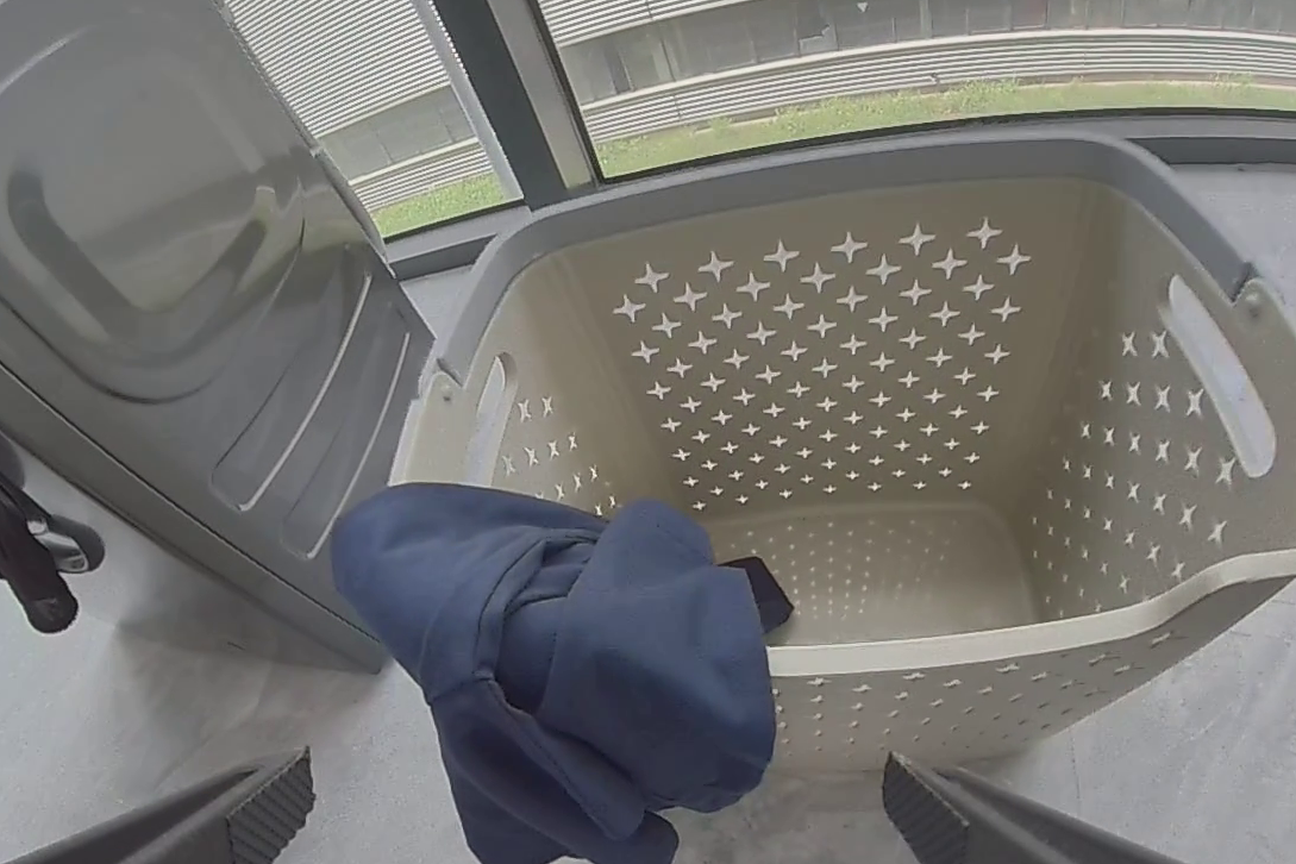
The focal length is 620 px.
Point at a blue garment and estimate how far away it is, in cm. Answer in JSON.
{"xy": [592, 663], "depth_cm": 18.9}
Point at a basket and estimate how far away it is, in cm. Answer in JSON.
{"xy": [1020, 434], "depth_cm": 40.6}
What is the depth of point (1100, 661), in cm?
18.4
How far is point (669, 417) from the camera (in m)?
0.48
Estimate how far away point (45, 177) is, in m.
0.30
